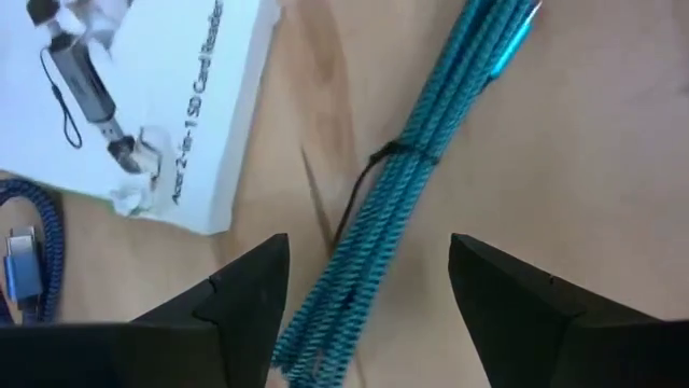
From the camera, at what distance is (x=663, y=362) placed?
44mm

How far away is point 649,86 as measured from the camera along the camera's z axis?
4.02 inches

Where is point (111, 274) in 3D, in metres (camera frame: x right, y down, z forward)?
(-0.094, 0.034, 0.142)

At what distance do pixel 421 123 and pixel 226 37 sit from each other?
0.223ft

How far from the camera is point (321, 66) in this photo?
121 mm

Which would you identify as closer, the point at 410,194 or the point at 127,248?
the point at 410,194

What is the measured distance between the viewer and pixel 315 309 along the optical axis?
0.112 meters

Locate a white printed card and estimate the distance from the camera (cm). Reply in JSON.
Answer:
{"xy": [141, 98], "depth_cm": 11.8}

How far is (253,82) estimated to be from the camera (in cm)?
11.8

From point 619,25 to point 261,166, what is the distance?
0.121 meters

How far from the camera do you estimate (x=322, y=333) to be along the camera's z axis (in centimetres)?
11.1

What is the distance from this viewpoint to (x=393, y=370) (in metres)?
0.120

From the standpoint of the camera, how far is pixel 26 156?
0.427ft

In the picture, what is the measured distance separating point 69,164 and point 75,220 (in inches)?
1.23

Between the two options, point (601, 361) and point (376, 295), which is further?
point (376, 295)

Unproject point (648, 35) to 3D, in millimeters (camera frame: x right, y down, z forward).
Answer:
(90, -46, 102)

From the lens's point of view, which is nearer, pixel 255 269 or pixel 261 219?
pixel 255 269

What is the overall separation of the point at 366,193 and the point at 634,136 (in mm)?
83
